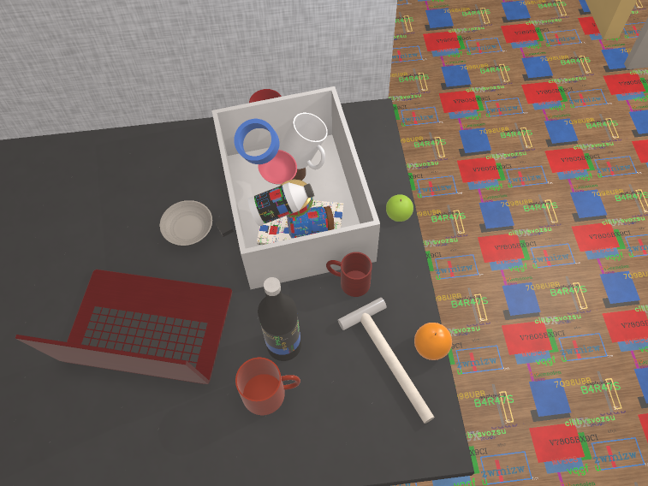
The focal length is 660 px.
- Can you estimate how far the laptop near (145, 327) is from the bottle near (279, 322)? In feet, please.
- Roughly 1.2 feet
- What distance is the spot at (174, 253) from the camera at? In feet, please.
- Roughly 5.2 feet
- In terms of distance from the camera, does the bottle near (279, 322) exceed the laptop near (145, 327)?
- No
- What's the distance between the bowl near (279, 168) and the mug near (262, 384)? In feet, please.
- Roughly 1.7 feet
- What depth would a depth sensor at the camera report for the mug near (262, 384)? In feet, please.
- Roughly 4.6 feet
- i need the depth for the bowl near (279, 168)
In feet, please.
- Roughly 5.2 feet
